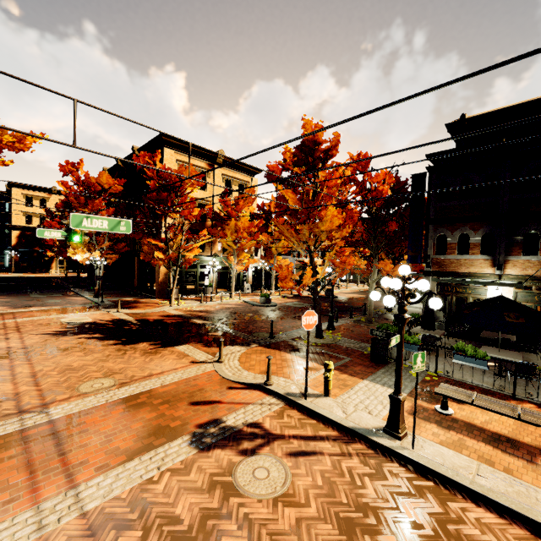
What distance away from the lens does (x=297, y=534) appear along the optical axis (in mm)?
3801

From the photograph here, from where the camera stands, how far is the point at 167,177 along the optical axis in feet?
63.9

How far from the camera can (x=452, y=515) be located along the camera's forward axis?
13.8 ft

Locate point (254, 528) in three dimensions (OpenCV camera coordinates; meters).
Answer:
(-0.22, 3.68, 3.86)

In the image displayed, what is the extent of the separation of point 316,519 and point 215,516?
150 cm

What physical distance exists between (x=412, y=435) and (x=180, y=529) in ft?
15.8

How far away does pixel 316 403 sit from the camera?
278 inches

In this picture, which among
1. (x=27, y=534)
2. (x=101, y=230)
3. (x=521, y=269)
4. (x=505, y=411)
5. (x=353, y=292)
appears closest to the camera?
(x=27, y=534)

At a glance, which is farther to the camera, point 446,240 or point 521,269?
point 446,240

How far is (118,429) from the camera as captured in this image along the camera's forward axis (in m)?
5.90

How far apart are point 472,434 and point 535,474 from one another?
1.15 meters

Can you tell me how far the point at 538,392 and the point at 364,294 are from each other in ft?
89.6

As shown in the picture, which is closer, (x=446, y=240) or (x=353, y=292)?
(x=446, y=240)

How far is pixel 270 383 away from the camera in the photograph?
26.1 ft

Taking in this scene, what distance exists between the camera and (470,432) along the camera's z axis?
20.2ft

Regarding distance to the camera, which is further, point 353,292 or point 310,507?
point 353,292

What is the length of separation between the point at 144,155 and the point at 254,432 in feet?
63.3

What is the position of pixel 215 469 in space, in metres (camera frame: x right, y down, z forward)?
(-1.01, 3.61, 4.91)

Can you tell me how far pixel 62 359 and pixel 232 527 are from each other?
9016mm

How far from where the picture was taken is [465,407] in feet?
23.6

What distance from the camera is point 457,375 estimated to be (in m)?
9.27

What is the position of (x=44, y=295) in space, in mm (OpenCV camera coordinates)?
(-19854, 2189, 23750)

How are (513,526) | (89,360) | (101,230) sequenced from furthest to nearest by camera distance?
(89,360), (101,230), (513,526)
